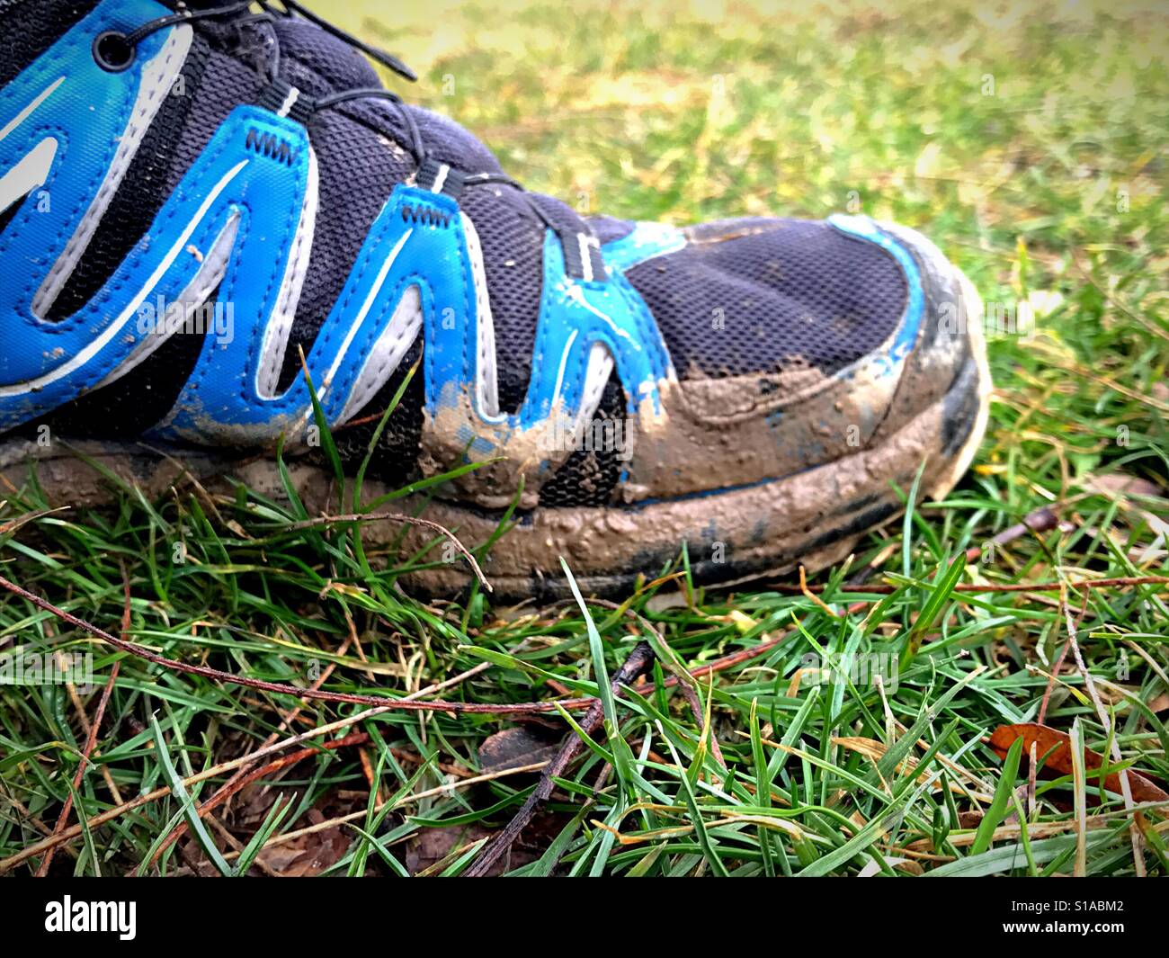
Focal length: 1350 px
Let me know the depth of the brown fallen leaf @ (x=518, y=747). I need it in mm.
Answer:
Roughly 248 millimetres.
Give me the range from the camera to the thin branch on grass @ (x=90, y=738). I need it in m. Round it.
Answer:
Somewhere near 0.24 metres.
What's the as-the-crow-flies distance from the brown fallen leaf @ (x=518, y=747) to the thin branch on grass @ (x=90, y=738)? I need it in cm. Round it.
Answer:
roughly 8 centimetres
